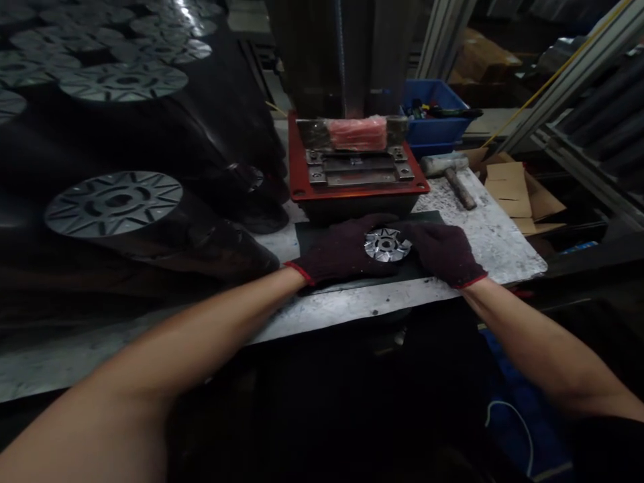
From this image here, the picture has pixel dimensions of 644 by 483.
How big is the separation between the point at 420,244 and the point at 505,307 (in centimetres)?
14.2

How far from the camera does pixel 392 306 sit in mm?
294

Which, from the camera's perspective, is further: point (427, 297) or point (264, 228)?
point (264, 228)

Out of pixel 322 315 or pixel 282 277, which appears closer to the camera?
pixel 282 277

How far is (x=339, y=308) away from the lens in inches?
12.17

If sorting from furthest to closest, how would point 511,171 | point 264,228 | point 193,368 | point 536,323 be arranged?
point 511,171, point 264,228, point 193,368, point 536,323

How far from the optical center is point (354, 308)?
304 mm

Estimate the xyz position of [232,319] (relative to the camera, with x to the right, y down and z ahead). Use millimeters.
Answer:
(-93, 114, 265)

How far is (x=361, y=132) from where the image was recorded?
0.243m

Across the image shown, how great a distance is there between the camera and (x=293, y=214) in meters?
0.410

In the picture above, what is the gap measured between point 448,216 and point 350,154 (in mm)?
238

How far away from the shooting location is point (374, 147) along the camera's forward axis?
0.867 ft

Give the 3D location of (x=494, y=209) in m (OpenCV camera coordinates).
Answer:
(0.347, -0.088, 0.356)

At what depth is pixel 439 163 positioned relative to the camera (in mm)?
380

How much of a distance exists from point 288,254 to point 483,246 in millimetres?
343

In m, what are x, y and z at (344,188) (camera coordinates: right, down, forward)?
(0.030, -0.092, 0.280)

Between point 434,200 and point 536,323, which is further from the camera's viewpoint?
point 434,200

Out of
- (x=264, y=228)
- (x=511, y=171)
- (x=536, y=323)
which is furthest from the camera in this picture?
(x=511, y=171)

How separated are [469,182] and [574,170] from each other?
407mm

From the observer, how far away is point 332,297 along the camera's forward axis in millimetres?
320

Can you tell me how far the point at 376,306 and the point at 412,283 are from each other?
0.072 meters

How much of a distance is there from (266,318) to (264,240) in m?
0.169

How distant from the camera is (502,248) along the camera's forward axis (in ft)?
1.018
